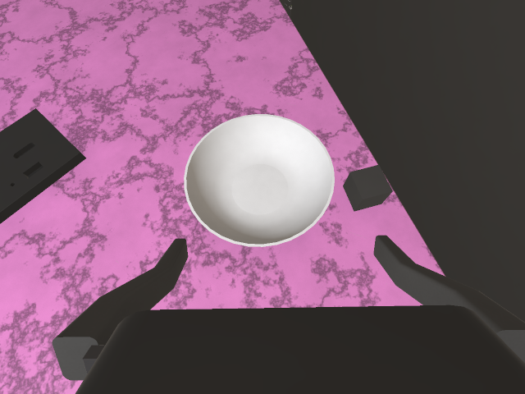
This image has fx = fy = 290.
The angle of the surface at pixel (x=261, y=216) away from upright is 86°.
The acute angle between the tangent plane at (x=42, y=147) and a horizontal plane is 0°.
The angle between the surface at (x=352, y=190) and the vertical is 0°.
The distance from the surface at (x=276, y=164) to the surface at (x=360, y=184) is 5 in.
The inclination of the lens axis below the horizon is 65°.
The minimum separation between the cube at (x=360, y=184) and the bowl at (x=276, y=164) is 1 in.
